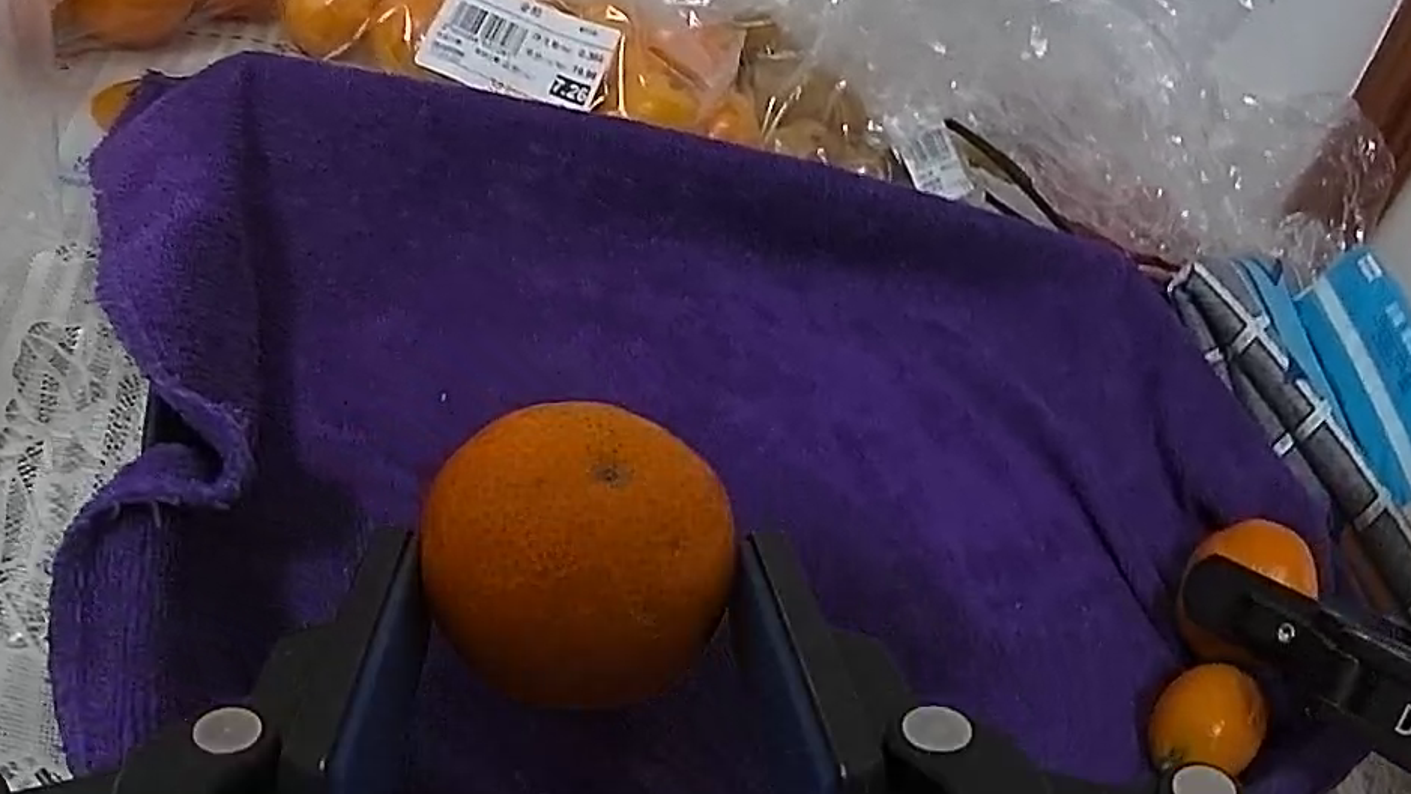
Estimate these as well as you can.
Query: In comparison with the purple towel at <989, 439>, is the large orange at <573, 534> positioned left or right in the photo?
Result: left
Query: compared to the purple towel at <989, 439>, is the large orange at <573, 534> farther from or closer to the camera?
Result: closer
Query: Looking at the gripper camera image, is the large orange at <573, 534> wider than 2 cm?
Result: yes
